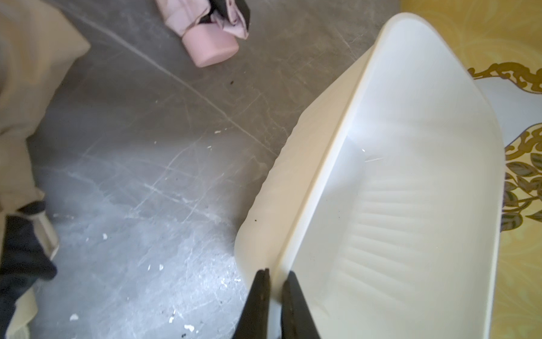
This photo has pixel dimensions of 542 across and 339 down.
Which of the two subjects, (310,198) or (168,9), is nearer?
(310,198)

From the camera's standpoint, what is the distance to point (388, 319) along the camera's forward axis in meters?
0.180

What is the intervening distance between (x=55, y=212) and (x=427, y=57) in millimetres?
325

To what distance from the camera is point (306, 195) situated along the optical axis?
0.303 feet

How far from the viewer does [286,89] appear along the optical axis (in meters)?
0.252

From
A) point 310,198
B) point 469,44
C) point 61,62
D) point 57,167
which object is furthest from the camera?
point 469,44

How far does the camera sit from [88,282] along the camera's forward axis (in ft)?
0.539

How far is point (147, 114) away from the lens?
7.17 inches

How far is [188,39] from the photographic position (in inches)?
6.71

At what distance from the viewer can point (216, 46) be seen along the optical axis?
0.176 metres

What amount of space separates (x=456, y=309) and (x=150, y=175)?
0.889ft

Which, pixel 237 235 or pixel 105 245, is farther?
pixel 237 235

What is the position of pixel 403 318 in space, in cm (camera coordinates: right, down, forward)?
(11.4, 12.0, 17.3)

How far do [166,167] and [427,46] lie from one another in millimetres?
249

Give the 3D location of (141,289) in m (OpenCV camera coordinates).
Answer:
(-0.116, 0.100, 0.182)

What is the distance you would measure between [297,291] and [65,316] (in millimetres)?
198

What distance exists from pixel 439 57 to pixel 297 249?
199 millimetres

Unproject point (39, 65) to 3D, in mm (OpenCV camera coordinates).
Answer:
(-132, -55, 115)

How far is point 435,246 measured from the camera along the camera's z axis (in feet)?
0.606

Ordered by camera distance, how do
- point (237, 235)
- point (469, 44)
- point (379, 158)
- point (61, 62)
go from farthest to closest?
point (469, 44) → point (379, 158) → point (237, 235) → point (61, 62)

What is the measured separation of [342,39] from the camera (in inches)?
11.66

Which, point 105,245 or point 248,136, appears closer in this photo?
point 105,245
